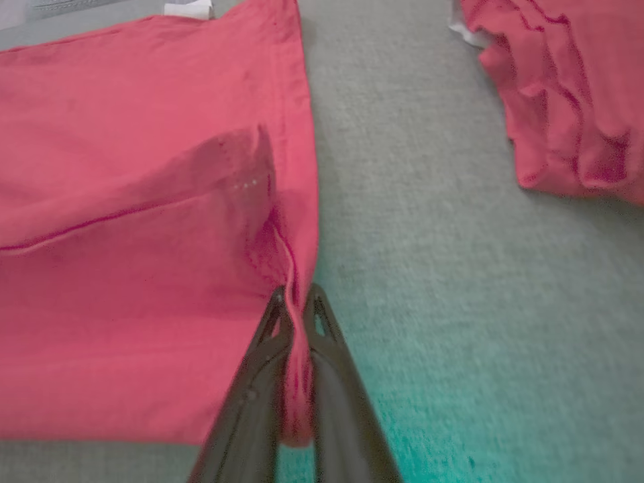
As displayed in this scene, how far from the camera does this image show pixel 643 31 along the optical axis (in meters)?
0.13

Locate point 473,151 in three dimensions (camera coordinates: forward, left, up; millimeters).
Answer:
(145, -62, 37)

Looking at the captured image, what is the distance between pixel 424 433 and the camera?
94 millimetres

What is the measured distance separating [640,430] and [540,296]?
0.05 metres

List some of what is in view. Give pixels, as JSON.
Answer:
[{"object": "garment", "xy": [66, 289]}]

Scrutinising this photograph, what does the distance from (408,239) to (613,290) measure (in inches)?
2.73

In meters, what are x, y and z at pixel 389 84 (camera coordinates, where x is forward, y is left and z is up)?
(0.168, -0.032, 0.075)

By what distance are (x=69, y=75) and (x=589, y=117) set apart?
24.9 centimetres

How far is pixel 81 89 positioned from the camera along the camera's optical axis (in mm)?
173

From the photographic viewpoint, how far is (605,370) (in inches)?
4.06

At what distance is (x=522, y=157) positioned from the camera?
5.44 inches

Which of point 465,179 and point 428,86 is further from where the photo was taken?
point 428,86

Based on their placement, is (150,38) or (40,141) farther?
(150,38)

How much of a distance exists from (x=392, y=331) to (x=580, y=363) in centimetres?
5.8

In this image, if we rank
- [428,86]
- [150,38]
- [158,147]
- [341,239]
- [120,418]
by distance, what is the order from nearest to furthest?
[120,418]
[341,239]
[158,147]
[428,86]
[150,38]

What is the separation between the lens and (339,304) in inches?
4.39

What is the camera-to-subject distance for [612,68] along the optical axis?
126 mm

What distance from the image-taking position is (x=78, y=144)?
0.485ft
